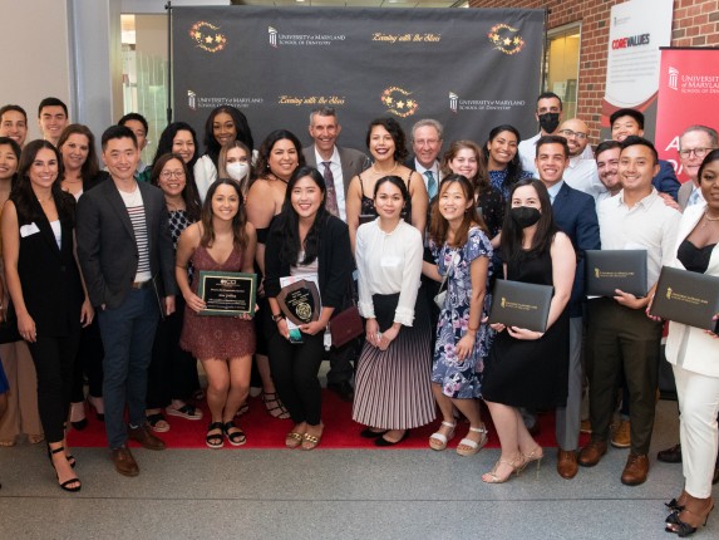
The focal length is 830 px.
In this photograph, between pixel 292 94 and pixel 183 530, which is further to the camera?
pixel 292 94

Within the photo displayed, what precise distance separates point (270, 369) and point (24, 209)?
177 cm

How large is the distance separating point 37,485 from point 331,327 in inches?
70.6

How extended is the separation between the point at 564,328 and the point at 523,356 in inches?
10.2

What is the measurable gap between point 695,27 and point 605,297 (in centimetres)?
269

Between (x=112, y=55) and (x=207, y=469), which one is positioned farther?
(x=112, y=55)

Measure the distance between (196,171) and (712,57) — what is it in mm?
3407

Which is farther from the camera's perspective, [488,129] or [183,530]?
[488,129]

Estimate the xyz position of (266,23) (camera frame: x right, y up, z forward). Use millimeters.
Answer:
(-770, 2043, 6869)

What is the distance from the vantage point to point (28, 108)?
682cm

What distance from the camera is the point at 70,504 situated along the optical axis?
162 inches

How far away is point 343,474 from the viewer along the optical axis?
15.0ft

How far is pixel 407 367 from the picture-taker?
4.93 metres

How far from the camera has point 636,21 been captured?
22.2ft

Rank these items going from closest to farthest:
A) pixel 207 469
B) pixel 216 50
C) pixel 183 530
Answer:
pixel 183 530 → pixel 207 469 → pixel 216 50

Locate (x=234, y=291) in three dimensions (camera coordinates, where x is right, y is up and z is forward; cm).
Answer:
(-70, -12, 460)

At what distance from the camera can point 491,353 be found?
14.7 feet

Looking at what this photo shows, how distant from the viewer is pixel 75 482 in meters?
4.26

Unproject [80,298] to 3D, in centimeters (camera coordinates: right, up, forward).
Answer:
(-145, -15, 428)

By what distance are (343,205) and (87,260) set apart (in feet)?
6.35

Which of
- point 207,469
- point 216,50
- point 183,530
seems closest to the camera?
point 183,530

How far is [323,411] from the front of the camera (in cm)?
552

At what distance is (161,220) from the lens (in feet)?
14.9
